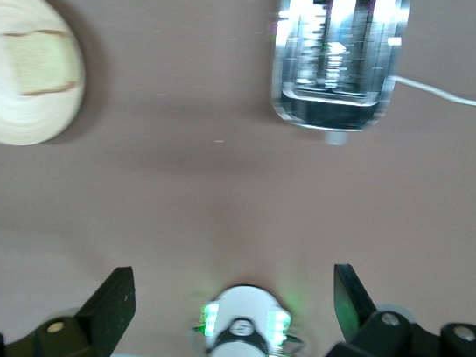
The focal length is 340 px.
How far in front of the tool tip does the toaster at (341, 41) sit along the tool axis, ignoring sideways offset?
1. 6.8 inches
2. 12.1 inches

2

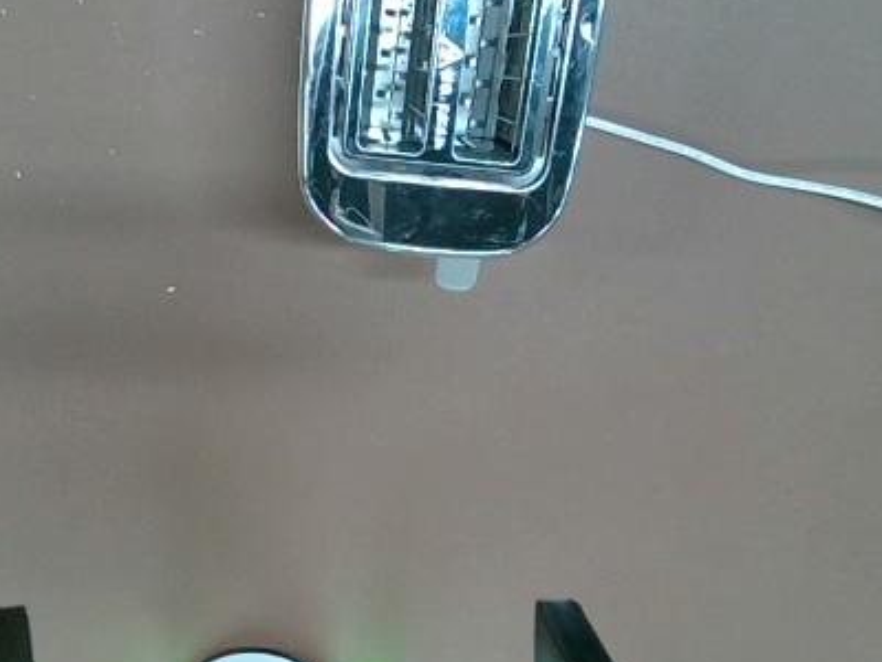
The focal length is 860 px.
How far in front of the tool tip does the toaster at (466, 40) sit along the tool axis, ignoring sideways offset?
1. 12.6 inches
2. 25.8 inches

1

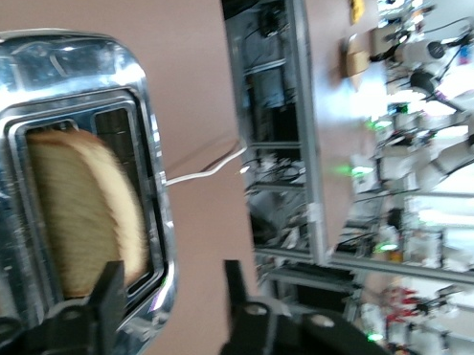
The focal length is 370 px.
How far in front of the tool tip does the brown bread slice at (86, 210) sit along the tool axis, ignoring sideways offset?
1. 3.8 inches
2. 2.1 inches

2

